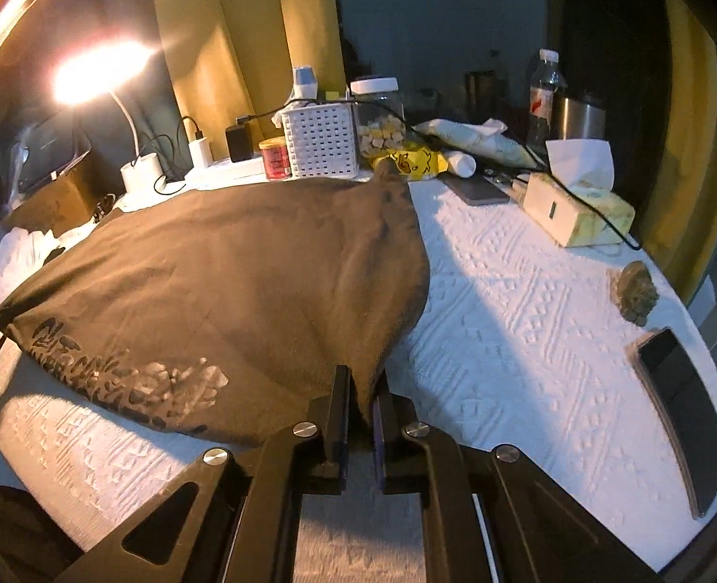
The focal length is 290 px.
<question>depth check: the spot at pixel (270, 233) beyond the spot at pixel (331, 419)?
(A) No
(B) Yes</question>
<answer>B</answer>
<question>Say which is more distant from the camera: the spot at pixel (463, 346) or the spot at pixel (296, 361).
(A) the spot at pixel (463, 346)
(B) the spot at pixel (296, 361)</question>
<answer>A</answer>
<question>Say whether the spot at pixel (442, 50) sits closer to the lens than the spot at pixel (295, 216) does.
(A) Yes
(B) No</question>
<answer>B</answer>
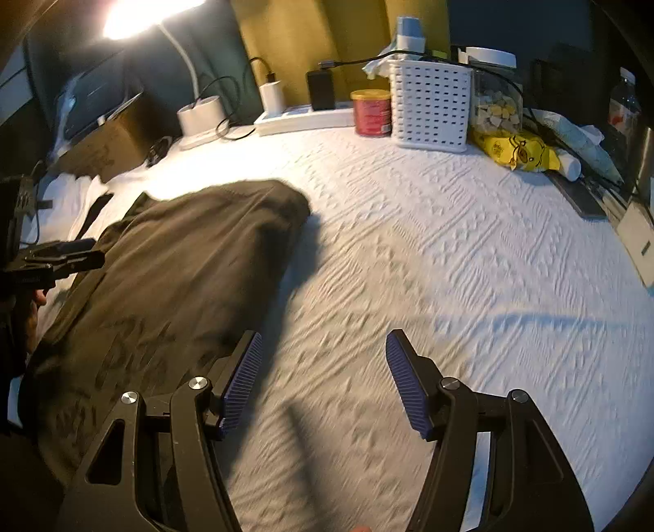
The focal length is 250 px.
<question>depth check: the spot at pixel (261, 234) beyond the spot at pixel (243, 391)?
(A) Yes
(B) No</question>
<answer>A</answer>
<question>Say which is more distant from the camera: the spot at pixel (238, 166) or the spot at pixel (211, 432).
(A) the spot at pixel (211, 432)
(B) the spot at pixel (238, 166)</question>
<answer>B</answer>
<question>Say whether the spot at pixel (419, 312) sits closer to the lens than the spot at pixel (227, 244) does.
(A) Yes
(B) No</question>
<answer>A</answer>
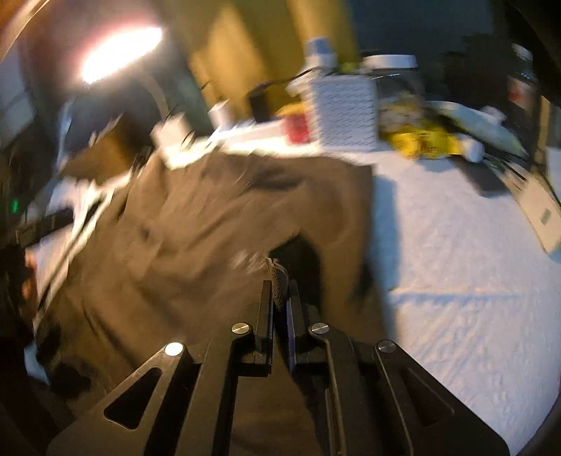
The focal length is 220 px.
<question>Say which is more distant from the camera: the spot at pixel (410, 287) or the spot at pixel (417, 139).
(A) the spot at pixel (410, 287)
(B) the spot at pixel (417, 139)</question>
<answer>B</answer>
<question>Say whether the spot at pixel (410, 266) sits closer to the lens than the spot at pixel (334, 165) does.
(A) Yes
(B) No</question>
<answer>A</answer>
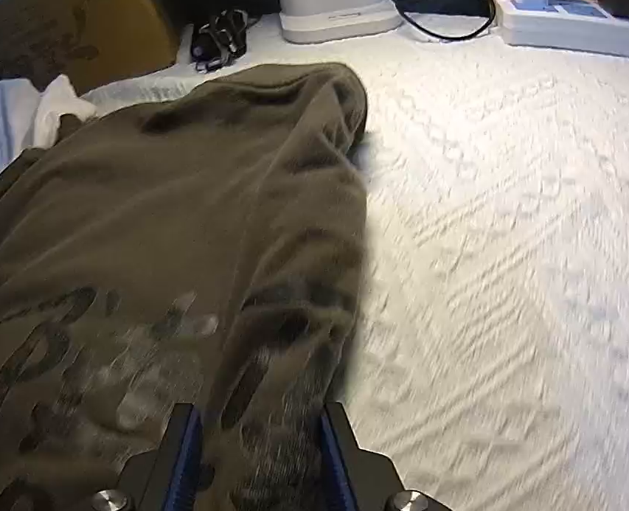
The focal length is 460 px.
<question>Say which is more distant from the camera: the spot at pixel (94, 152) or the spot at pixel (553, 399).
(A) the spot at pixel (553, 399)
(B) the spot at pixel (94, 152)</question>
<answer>B</answer>
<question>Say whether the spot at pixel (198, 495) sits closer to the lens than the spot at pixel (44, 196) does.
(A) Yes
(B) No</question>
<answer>A</answer>
